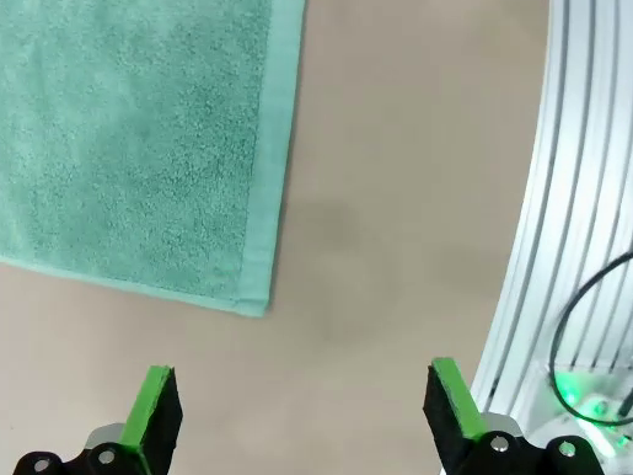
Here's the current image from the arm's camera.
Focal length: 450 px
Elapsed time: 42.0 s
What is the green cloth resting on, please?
On the beige surface
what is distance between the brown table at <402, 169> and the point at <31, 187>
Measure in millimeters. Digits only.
253
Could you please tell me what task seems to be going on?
A gripper seems to be getting ready to handle a cloth.
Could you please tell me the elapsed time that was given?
42.0 s
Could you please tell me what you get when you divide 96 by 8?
Dividing 96 by 8 gives 12.
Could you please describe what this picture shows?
A green cloth lies on a plain beige surface, with two black and green gripper fingers at the bottom and a white slatted object with a black cable on the right.
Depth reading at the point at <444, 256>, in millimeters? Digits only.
263
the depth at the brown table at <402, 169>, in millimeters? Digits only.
251
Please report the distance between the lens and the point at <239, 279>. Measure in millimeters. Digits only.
277
